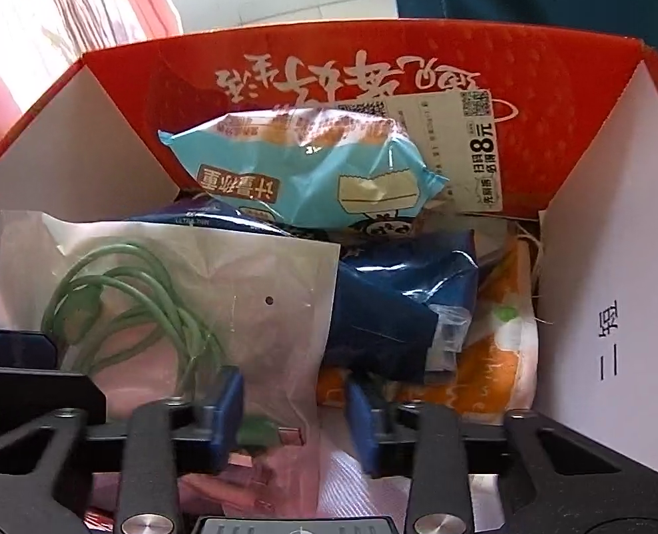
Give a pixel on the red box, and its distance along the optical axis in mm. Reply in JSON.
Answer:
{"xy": [652, 226], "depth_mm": 145}

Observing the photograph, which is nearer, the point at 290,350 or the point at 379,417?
the point at 379,417

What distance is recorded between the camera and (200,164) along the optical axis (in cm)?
20.2

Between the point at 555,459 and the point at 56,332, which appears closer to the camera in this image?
the point at 555,459

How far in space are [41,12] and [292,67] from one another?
0.585 meters

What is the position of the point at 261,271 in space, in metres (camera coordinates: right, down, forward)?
(-0.019, 0.001, 0.141)

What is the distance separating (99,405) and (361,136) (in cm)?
13.6

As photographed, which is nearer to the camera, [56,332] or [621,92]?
[56,332]

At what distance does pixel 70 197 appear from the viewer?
252 millimetres

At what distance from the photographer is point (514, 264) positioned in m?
0.226

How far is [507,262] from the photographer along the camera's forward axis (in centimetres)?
22.8

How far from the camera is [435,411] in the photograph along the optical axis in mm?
95

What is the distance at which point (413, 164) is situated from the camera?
17.9cm

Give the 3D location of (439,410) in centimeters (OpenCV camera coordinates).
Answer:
(2.2, 2.9, 9.6)

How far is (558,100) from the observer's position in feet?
0.663

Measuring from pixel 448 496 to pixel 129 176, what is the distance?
0.922 feet

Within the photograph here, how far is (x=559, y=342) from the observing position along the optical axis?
19.1 centimetres

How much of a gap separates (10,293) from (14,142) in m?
0.109
